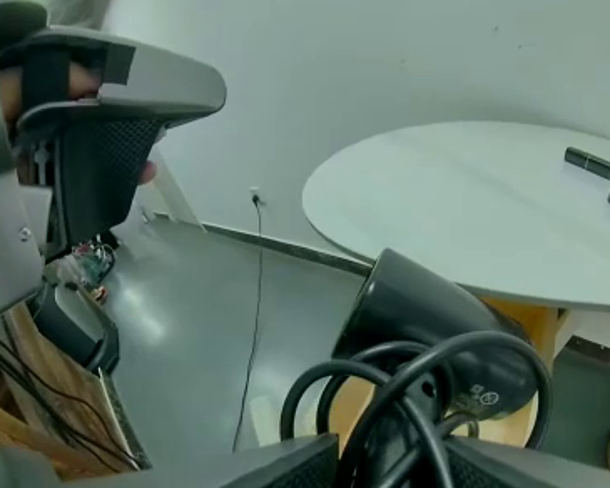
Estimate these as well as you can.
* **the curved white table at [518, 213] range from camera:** 0.178 meters
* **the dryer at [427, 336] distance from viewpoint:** 0.104 meters
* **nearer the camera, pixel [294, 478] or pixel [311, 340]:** Pixel [294, 478]
